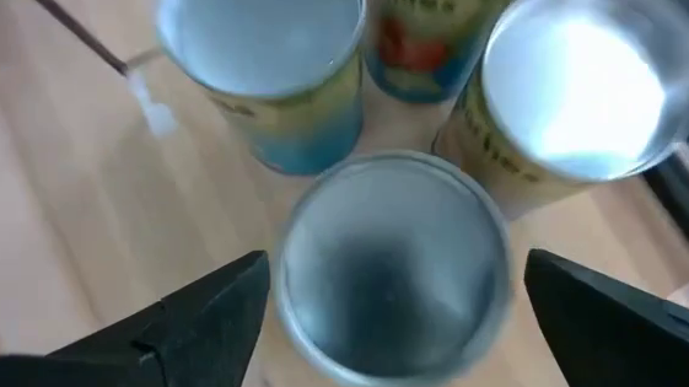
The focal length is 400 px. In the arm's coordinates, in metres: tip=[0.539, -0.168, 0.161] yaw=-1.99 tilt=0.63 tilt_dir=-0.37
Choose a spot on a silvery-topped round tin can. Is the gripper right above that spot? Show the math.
Silvery-topped round tin can: pixel (391, 274)
Going straight down, the gripper lands at: (410, 275)
Offset right in the picture ≈ -0.006 m
Offset up in the picture ≈ 0.001 m
Picture right, in the arm's axes = (cos(yaw), sin(yaw)) = (cos(-1.99), sin(-1.99)) = (-0.407, -0.913)
Picture up, in the arm's axes = (-sin(yaw), cos(yaw)) = (0.913, -0.407)
Move = offset right * picture right + offset up * picture up = -0.006 * (-0.407, -0.913) + 0.001 * (0.913, -0.407) = (0.003, 0.005) m
Goal = tip + move = (0.539, -0.168) + (0.003, 0.005) = (0.542, -0.163) m
Distance to move = sqrt(0.003^2 + 0.005^2) = 0.006 m
Lined up (within 0.02 m)? 0.006 < 0.02, so yes
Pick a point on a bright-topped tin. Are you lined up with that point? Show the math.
Bright-topped tin: pixel (574, 90)
Going straight down, the gripper lands at: (410, 275)
Offset right in the picture ≈ 0.052 m
Offset up in the picture ≈ 0.056 m
Picture right, in the arm's axes = (cos(yaw), sin(yaw)) = (cos(-1.99), sin(-1.99)) = (-0.407, -0.913)
Picture up, in the arm's axes = (-sin(yaw), cos(yaw)) = (0.913, -0.407)
Move = offset right * picture right + offset up * picture up = 0.052 * (-0.407, -0.913) + 0.056 * (0.913, -0.407) = (0.030, -0.070) m
Goal = tip + move = (0.539, -0.168) + (0.030, -0.070) = (0.569, -0.238) m
Distance to move = sqrt(0.030^2 + (-0.070)^2) = 0.076 m
Lined up (within 0.02 m)? 0.076 >= 0.02, so no
